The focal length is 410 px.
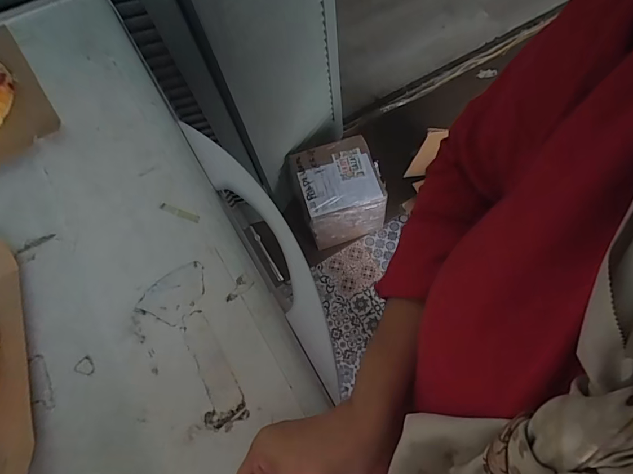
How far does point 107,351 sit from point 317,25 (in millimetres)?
896

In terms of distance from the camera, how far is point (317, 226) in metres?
1.18

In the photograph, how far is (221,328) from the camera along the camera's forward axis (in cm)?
35.7

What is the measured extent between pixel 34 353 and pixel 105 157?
19.0 centimetres

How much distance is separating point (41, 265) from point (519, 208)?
40.0 cm

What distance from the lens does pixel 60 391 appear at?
348 millimetres

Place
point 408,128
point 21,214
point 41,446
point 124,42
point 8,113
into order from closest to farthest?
point 41,446, point 21,214, point 8,113, point 124,42, point 408,128

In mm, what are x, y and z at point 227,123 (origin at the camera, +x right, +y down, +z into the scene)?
(-195, -254, 941)

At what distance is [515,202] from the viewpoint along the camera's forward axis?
183 millimetres

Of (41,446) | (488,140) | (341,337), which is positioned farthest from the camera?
(341,337)

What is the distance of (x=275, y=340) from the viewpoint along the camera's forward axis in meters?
0.35

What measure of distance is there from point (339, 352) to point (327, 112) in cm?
72.2

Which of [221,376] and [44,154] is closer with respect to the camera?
[221,376]

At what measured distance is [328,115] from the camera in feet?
4.19

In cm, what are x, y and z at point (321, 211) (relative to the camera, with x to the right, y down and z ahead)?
(1.7, -6.9, 112.0)

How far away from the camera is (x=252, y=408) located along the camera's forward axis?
330 mm

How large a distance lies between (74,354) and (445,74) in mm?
1557

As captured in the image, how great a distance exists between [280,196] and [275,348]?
97.5 cm

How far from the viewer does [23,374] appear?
0.35 metres

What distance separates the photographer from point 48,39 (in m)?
0.50

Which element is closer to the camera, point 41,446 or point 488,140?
point 488,140

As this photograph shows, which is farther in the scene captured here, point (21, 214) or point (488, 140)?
point (21, 214)

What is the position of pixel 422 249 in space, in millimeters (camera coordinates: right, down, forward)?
(78, 9, 296)
